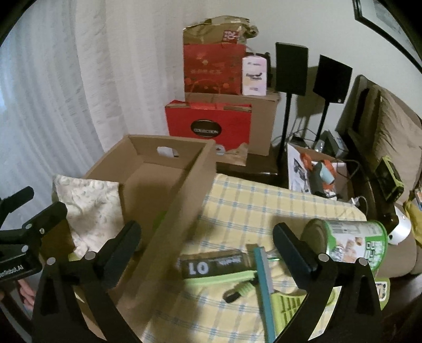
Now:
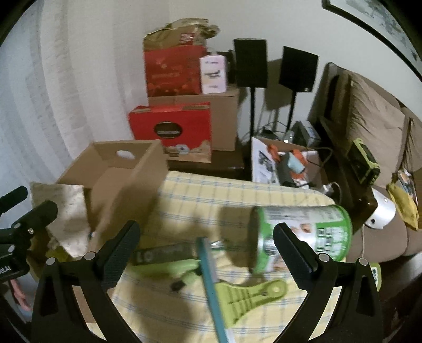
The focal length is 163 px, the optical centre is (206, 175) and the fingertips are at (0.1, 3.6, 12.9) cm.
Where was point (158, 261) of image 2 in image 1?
[214, 273]
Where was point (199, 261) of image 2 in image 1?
[255, 272]
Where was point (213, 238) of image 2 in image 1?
[266, 248]
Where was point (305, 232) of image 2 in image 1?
[358, 245]
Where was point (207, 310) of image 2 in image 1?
[259, 320]
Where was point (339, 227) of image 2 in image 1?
[379, 241]
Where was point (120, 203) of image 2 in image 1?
[172, 207]
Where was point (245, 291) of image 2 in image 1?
[295, 300]
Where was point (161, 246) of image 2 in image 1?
[216, 257]
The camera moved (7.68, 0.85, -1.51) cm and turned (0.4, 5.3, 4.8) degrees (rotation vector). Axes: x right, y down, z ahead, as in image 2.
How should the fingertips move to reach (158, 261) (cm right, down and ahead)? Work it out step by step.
In image 1: (214, 273)
Lens distortion: too large to triangulate
Depth ≈ 21.3 cm
Right of the camera ≈ -7.3 cm
Down from the camera ≈ 13.0 cm
From the fingertips = (right, down, depth) - fingertips = (-7.3, 13.0, 21.3) - (0.1, 3.6, 12.9) = (-7.4, 9.4, 8.4) cm
Between the fingers? no
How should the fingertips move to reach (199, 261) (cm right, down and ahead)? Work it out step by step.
In image 1: (255, 272)
Lens distortion: too large to triangulate
Depth ≈ 22.0 cm
Right of the camera ≈ -1.1 cm
Down from the camera ≈ 13.0 cm
From the fingertips = (right, down, depth) - fingertips = (-1.1, 13.0, 22.0) - (0.1, 3.6, 12.9) = (-1.2, 9.4, 9.1) cm
Between the fingers? no
